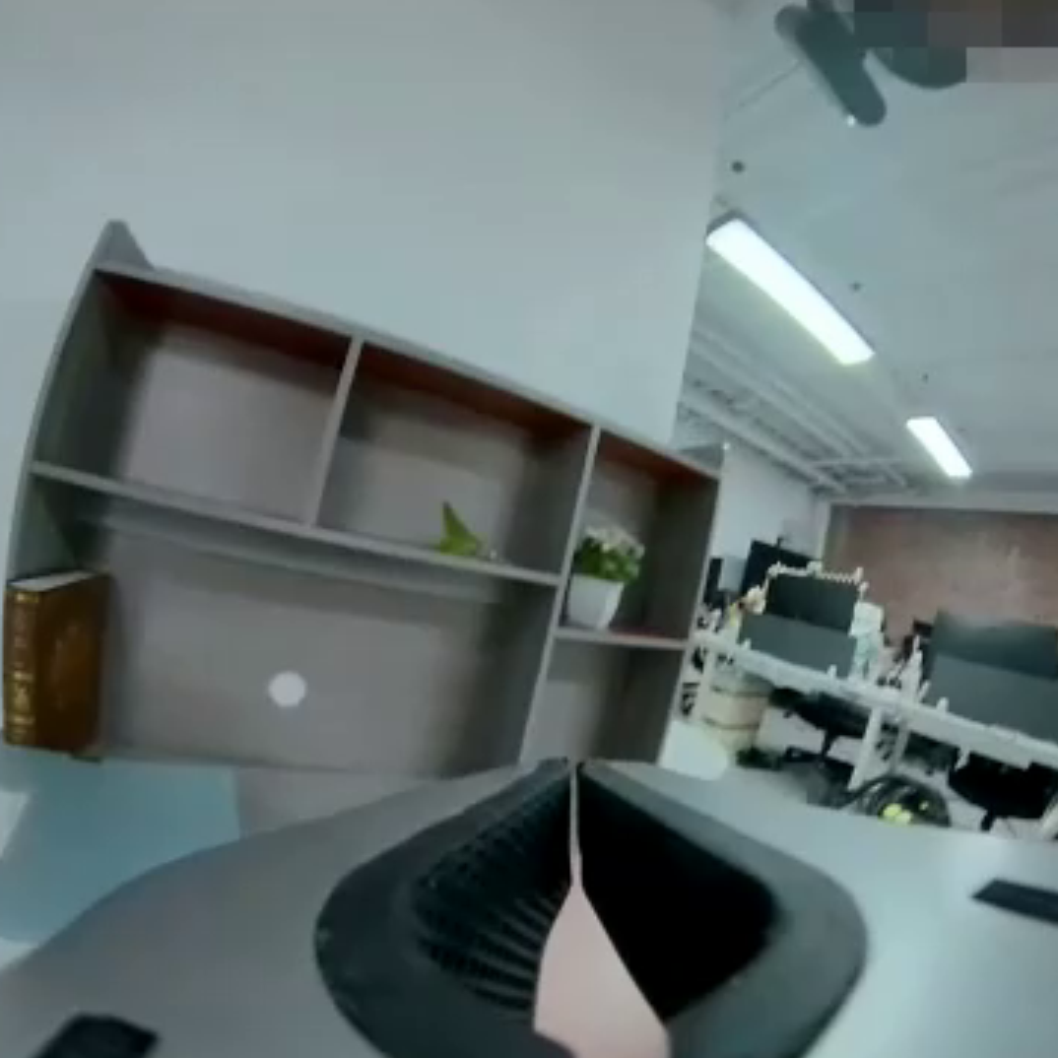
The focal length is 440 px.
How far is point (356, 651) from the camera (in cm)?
57.5
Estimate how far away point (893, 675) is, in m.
1.94
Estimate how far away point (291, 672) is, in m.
0.53
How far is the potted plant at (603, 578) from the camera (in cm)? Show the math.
Physical size ≈ 15.1 cm
Edges: (594, 628), (614, 527)
Apparent size = √((614 − 594)² + (628 − 527)²) = 103 px
Depth = focal length × physical size / apparent size = 440 × 15.1 / 103 = 64.5 cm
